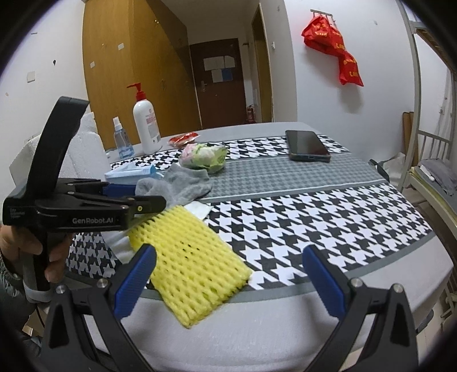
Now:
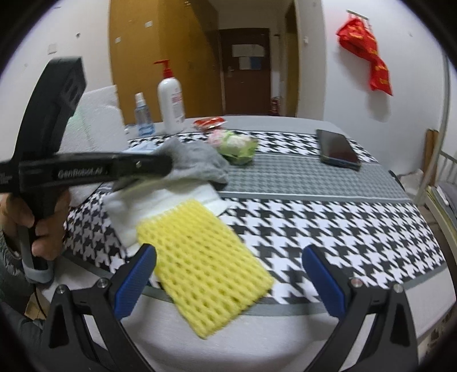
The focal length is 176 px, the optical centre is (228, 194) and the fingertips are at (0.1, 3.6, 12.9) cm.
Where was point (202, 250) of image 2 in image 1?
[185, 248]
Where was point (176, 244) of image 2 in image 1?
[162, 245]
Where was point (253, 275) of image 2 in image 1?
[230, 267]
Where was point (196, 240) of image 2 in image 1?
[180, 240]
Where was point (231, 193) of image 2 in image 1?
[205, 199]
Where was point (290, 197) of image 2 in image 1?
[260, 196]
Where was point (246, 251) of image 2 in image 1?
[224, 246]
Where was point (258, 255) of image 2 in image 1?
[232, 249]
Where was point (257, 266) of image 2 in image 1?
[234, 258]
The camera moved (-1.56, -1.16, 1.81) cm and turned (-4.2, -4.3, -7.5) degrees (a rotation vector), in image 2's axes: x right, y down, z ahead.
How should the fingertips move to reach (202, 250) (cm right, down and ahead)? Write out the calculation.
Match in image 1: (185, 248)
Lens distortion: small
Without the rotation = (185, 248) rotated by (4.2, 4.3, 7.5) degrees = (194, 228)
Disparity in y = 228 - 250 = -22 px
Pixels from centre = 228 - 194 = 34 px
Depth = (focal length * move down - pixels from centre * move ahead) / disparity = (176 * (-1.16) - 34 * 1.81) / (-22) = (-204.16 - 61.54) / (-22) = -265.7 / (-22) = 12.1 cm
Right of the camera: about -1.9 cm
Down from the camera: about 4.0 cm
Offset = (right, down, depth) - fingertips = (-1.9, 4.0, 12.1) - (0.1, 3.6, 12.9) = (-2.0, 0.4, -0.8) cm
If I closed now, would that point be between the fingertips? maybe
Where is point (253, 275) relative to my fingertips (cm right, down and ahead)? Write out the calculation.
Match in image 1: (230, 267)
Lens distortion: too large to triangulate
Depth: about 11.0 cm
Right of the camera: about 1.7 cm
Down from the camera: about 5.5 cm
Offset = (right, down, depth) - fingertips = (1.7, 5.5, 11.0) - (0.1, 3.6, 12.9) = (1.6, 1.9, -1.9) cm
If I closed now, would that point be between the fingertips? maybe
